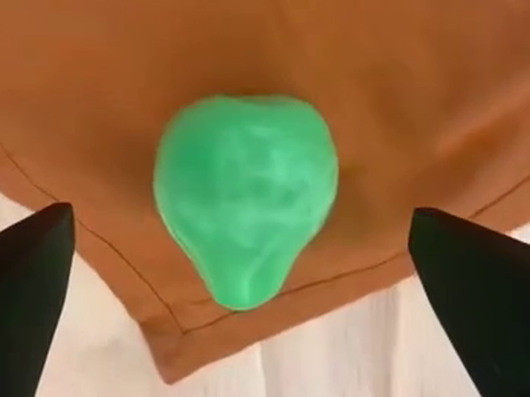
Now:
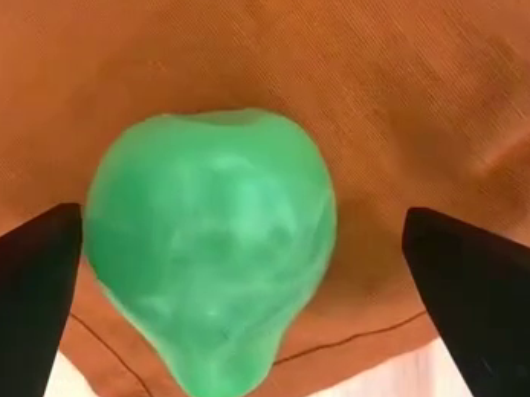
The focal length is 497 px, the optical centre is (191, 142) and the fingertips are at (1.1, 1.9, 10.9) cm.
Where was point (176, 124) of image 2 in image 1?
[230, 103]
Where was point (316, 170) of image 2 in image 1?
[327, 139]
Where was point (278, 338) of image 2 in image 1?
[291, 261]
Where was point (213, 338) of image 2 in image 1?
[246, 256]
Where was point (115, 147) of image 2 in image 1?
[181, 117]
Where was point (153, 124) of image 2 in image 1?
[213, 102]
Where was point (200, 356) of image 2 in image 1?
[235, 270]
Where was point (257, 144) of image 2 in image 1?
[286, 119]
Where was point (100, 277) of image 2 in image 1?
[161, 208]
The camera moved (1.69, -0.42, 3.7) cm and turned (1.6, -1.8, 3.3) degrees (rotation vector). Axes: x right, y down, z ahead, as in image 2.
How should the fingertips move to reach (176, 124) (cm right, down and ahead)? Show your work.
Same point in image 1: (230, 103)
Lens distortion: small
Without the rotation = (230, 103) rotated by (-1.6, 1.8, -3.3) degrees = (244, 114)
Disparity in x = 244 − 176 = 68 px
Pixels from centre = 244 − 191 = 53 px
Depth = (focal length × move right − pixels from centre × move ahead) / disparity = (497 × 1.69 − 53 × 3.7) / 68 = (839.93 − 196.1) / 68 = 643.83 / 68 = 9.5 cm
Right of the camera = (x − centre x) × depth / focal length = (176 − 191) × 9.5 / 497 = -0.3 cm
Down from the camera = (y − centre y) × depth / focal length = (124 − 142) × 9.5 / 497 = -0.3 cm
From the fingertips = (right, down, depth) − fingertips = (-0.3, -0.3, 9.5) − (1.1, 1.9, 10.9) = (-1.4, -2.2, -1.4) cm
Between the fingers? no
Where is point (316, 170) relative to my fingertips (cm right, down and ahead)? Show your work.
Same point in image 1: (327, 139)
Lens distortion: small
Without the rotation = (327, 139) rotated by (-1.6, 1.8, -3.3) degrees = (344, 145)
Disparity in x = 344 − 316 = 28 px
Pixels from centre = 344 − 191 = 153 px
Depth = (focal length × move right − pixels from centre × move ahead) / disparity = (497 × 1.69 − 153 × 3.7) / 28 = (839.93 − 566.1) / 28 = 273.83 / 28 = 9.8 cm
Right of the camera = (x − centre x) × depth / focal length = (316 − 191) × 9.8 / 497 = 2.5 cm
Down from the camera = (y − centre y) × depth / focal length = (170 − 142) × 9.8 / 497 = 0.6 cm
From the fingertips = (right, down, depth) − fingertips = (2.5, 0.6, 9.8) − (1.1, 1.9, 10.9) = (1.4, -1.3, -1.1) cm
Between the fingers? maybe
